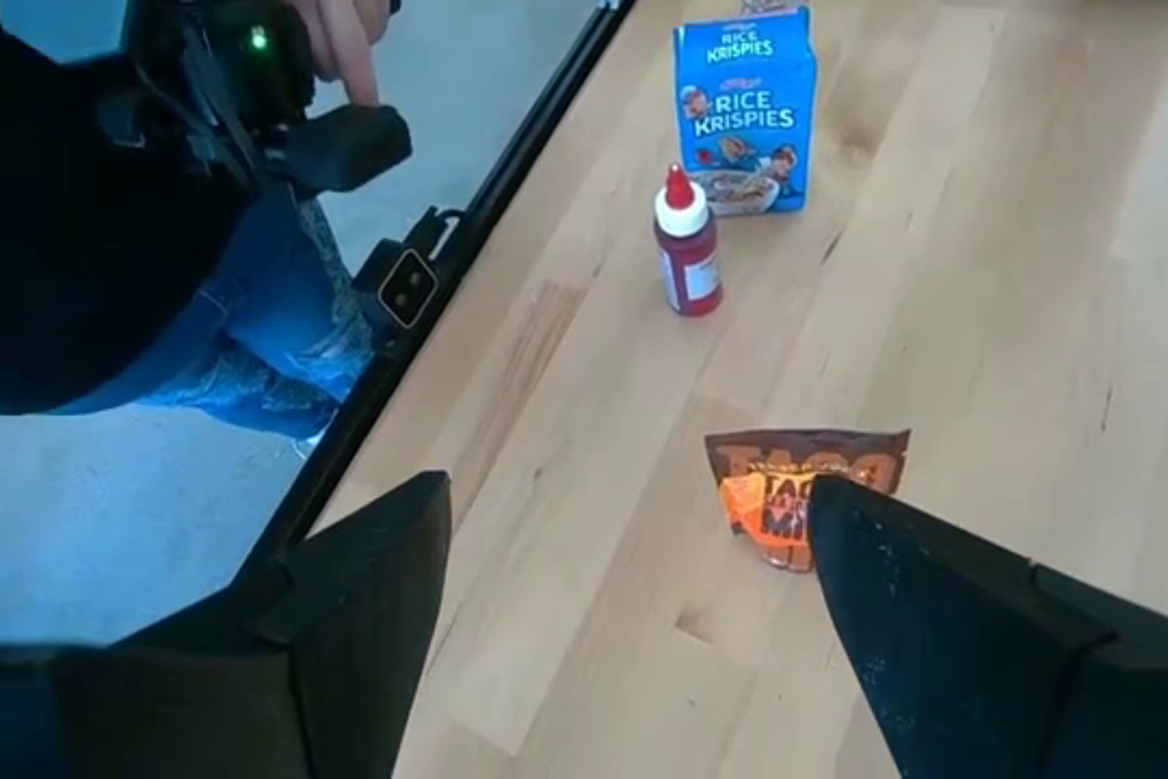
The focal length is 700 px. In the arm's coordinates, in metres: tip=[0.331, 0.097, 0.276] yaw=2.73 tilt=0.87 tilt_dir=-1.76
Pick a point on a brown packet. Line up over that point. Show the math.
Brown packet: at (768, 464)
Going straight down, the gripper lands at: (730, 674)
Offset right in the image ≈ 0.028 m
Offset up in the image ≈ 0.076 m
Image right, in the arm's axes = (cos(yaw), sin(yaw)) = (cos(2.73), sin(2.73)) = (-0.916, 0.400)
Image up, in the arm's axes = (-sin(yaw), cos(yaw)) = (-0.400, -0.916)
Move = offset right × image right + offset up × image up = 0.028 × (-0.916, 0.400) + 0.076 × (-0.400, -0.916) = (-0.056, -0.058) m
New position = tip + move = (0.331, 0.097) + (-0.056, -0.058) = (0.275, 0.039) m
Length of the move = √((-0.056)² + (-0.058)²) = 0.081 m
Lined up before the move (within 0.02 m)? 0.081 ≥ 0.02, so no
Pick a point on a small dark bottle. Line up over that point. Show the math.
Small dark bottle: at (686, 226)
Going straight down, the gripper lands at: (730, 674)
Offset right in the image ≈ 0.002 m
Offset up in the image ≈ 0.215 m
Image right, in the arm's axes = (cos(yaw), sin(yaw)) = (cos(2.73), sin(2.73)) = (-0.916, 0.400)
Image up, in the arm's axes = (-sin(yaw), cos(yaw)) = (-0.400, -0.916)
Move = offset right × image right + offset up × image up = 0.002 × (-0.916, 0.400) + 0.215 × (-0.400, -0.916) = (-0.088, -0.196) m
New position = tip + move = (0.331, 0.097) + (-0.088, -0.196) = (0.243, -0.099) m
Length of the move = √((-0.088)² + (-0.196)²) = 0.215 m
Lined up before the move (within 0.02 m)? 0.215 ≥ 0.02, so no
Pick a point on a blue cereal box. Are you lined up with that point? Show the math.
Blue cereal box: at (742, 57)
Going straight down, the gripper lands at: (730, 674)
Offset right in the image ≈ 0.042 m
Offset up in the image ≈ 0.290 m
Image right, in the arm's axes = (cos(yaw), sin(yaw)) = (cos(2.73), sin(2.73)) = (-0.916, 0.400)
Image up, in the arm's axes = (-sin(yaw), cos(yaw)) = (-0.400, -0.916)
Move = offset right × image right + offset up × image up = 0.042 × (-0.916, 0.400) + 0.290 × (-0.400, -0.916) = (-0.154, -0.249) m
New position = tip + move = (0.331, 0.097) + (-0.154, -0.249) = (0.177, -0.152) m
Length of the move = √((-0.154)² + (-0.249)²) = 0.293 m
Lined up (within 0.02 m)? 0.293 ≥ 0.02, so no
